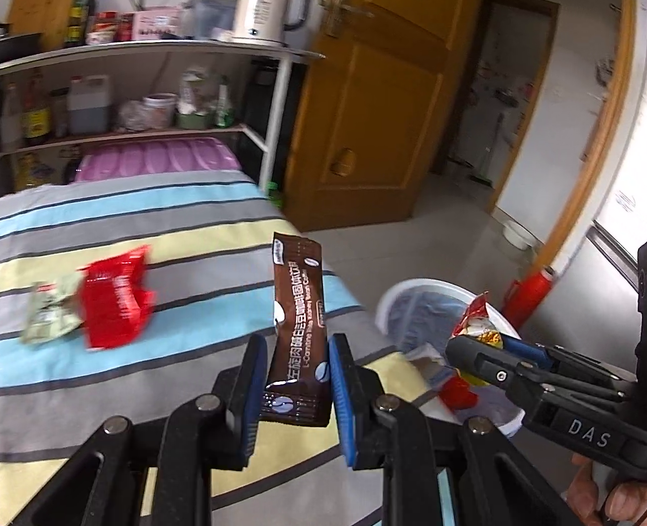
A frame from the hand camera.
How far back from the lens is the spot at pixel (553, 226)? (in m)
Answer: Looks like 1.881 metres.
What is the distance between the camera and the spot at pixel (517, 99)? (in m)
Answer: The depth is 2.717 metres.
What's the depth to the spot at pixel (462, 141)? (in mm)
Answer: 2861 millimetres, roughly.
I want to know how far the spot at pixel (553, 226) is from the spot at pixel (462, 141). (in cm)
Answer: I get 142.6 centimetres.
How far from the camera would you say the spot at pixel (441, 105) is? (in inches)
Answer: Close to 50.3 inches.
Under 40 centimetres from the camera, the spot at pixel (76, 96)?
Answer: no
